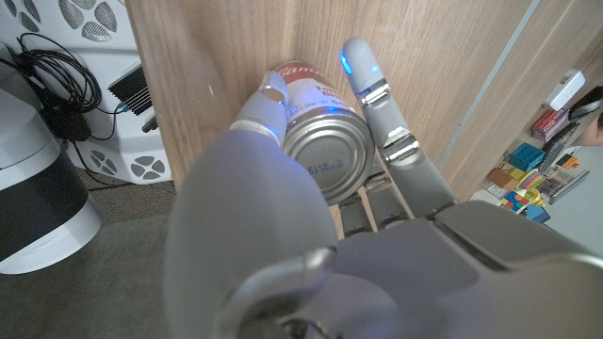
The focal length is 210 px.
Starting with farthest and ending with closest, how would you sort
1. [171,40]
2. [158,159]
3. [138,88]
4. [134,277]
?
[134,277]
[158,159]
[138,88]
[171,40]

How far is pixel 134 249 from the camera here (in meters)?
1.066

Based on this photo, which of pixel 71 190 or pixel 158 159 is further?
pixel 158 159

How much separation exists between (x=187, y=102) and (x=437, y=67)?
0.304 m

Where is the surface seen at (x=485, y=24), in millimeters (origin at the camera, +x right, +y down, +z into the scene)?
(236, -183, 269)

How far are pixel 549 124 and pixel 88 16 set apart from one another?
1208 millimetres

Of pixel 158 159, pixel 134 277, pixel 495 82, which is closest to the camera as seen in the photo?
pixel 495 82

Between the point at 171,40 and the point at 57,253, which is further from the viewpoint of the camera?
the point at 57,253

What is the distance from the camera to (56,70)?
0.526 m

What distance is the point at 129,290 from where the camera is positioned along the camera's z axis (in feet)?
3.032

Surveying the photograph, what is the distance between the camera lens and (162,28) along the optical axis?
0.148m

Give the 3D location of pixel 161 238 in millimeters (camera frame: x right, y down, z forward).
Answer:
(-766, 293, 1135)

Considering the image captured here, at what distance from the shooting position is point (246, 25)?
16.6 centimetres

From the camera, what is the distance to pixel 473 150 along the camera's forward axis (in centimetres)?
46.0

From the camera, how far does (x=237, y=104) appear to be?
0.198 metres

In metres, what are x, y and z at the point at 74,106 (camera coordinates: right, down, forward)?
(-0.630, -0.186, 0.578)

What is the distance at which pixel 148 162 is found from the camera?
27.42 inches

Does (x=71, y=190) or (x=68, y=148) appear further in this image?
(x=68, y=148)

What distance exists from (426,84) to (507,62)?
6.73 inches

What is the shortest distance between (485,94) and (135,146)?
90.5cm

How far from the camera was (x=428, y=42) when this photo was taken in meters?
0.247

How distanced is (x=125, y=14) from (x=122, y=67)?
0.411 ft

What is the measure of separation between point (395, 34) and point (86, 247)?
1493 millimetres
